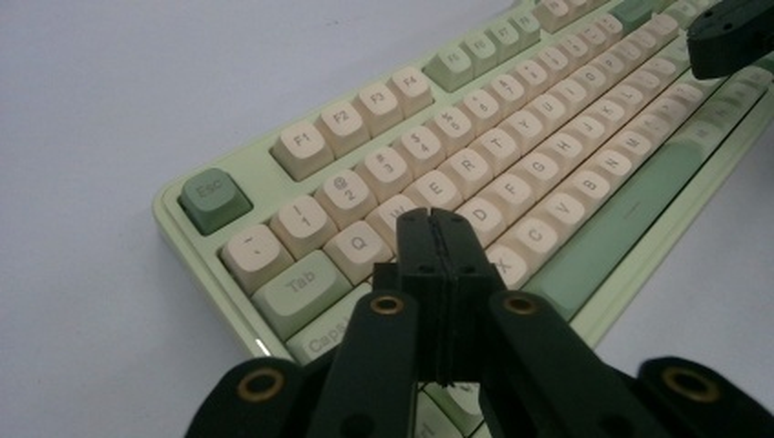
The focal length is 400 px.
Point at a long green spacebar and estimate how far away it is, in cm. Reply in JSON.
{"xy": [568, 280], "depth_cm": 13.8}
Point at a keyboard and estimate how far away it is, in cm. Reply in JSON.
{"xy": [550, 130], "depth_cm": 18.1}
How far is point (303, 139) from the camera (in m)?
0.151
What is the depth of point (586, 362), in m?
0.055
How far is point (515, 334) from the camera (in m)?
0.062
